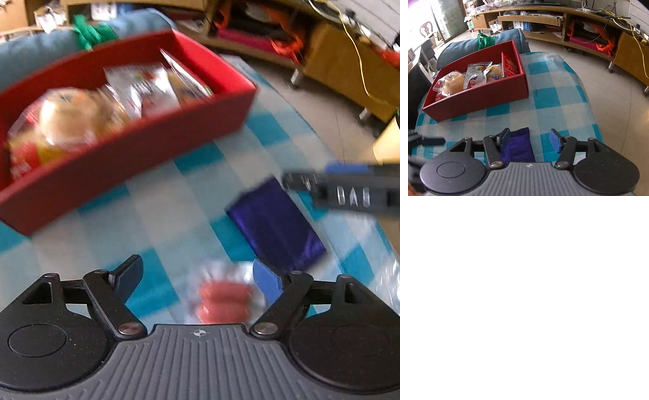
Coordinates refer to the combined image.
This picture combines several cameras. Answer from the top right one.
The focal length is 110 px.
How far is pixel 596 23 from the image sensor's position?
1.625 ft

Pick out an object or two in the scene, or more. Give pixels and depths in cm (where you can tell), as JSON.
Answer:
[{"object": "soft blue sofa", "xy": [471, 45], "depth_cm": 34.5}, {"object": "big glass door", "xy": [446, 19]}, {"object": "shiny pale tiled floor", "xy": [611, 93], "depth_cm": 57.6}]

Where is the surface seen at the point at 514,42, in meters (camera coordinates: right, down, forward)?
(-0.044, -0.183, 0.291)

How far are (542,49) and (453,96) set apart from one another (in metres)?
0.87

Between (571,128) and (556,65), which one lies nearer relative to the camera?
(571,128)

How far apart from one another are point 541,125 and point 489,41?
14.75 inches

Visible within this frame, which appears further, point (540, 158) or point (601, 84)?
point (601, 84)

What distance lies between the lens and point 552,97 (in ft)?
0.82

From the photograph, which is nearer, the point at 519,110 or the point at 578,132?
the point at 578,132

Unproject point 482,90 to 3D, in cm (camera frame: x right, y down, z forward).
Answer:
(-9.1, -2.8, 20.4)

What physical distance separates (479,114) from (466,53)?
0.25 m

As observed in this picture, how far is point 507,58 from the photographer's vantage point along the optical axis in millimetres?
284

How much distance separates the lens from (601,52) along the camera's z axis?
0.59m

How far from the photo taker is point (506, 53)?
1.065 feet

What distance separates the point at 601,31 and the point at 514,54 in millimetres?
639

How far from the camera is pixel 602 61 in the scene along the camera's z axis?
0.75 meters

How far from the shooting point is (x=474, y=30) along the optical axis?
66.60 inches

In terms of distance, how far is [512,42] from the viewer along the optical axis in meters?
0.30
